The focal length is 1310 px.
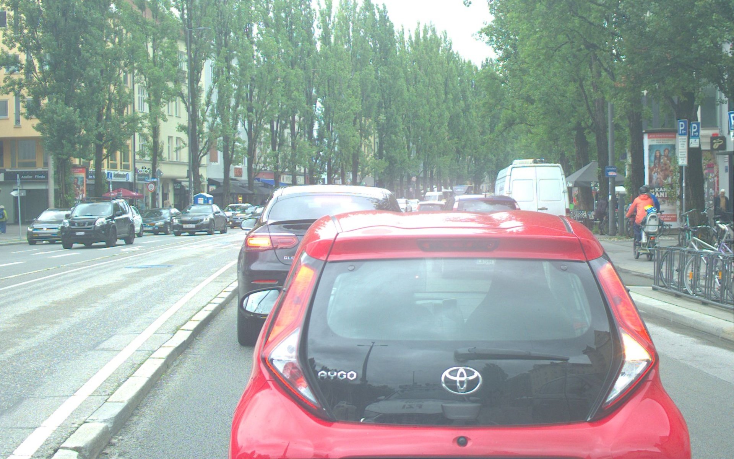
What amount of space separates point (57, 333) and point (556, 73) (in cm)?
4090

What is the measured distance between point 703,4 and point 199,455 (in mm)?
25164

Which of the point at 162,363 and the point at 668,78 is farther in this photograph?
the point at 668,78

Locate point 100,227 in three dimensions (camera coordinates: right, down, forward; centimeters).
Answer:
(-916, 7, 4539)

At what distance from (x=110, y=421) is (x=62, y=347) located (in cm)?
405

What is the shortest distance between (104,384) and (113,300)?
7886 millimetres

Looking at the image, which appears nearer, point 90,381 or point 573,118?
point 90,381

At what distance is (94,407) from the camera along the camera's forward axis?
8.86 metres

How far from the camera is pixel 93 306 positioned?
54.9ft

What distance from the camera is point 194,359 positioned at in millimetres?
12106

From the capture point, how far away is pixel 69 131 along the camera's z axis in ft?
245

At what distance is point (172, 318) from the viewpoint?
15052mm

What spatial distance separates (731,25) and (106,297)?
52.9ft

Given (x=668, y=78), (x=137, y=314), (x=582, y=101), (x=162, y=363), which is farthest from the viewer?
(x=582, y=101)

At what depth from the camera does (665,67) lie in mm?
31711

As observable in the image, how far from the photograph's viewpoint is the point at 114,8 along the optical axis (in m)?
79.8

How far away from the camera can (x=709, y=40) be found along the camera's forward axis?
32.4 m

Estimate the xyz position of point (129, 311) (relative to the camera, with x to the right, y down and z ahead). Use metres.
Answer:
(-2.92, 1.06, 16.25)

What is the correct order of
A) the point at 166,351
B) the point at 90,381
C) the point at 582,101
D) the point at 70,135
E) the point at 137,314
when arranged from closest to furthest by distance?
the point at 90,381, the point at 166,351, the point at 137,314, the point at 582,101, the point at 70,135

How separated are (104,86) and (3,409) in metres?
69.1

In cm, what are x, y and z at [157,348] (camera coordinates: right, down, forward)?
(-193, 114, 1224)

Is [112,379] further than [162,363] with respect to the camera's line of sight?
No

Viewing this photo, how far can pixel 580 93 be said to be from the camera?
180 feet
